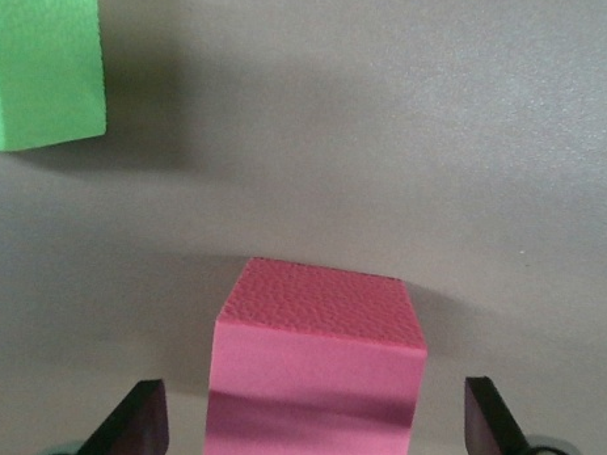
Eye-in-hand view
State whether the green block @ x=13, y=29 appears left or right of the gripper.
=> left
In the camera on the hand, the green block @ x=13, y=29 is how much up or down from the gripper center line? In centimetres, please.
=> 11cm up
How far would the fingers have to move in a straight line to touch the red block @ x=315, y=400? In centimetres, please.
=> 2cm
